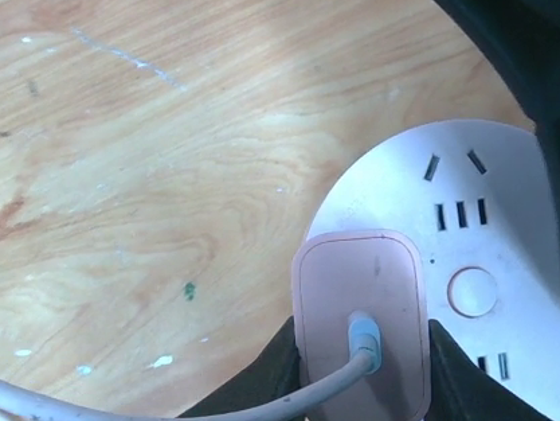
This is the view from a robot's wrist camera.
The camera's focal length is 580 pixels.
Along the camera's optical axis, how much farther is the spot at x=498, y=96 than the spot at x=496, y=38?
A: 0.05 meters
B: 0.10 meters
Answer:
B
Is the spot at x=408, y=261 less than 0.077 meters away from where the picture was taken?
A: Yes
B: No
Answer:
B
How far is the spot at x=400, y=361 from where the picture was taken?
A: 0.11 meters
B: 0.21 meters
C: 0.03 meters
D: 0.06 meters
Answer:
A
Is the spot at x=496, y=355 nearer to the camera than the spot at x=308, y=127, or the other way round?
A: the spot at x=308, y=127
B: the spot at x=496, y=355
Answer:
B
